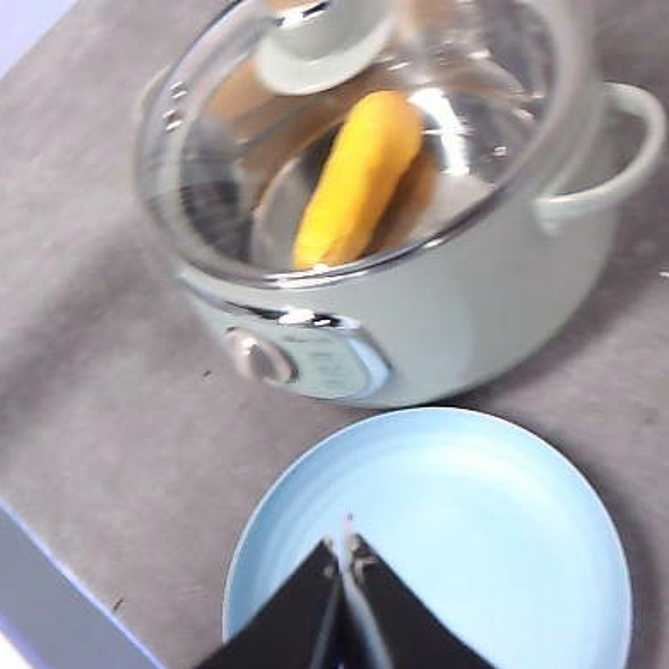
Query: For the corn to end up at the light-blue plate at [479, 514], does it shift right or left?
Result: Right.
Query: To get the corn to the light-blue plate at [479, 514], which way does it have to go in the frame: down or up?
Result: Down.
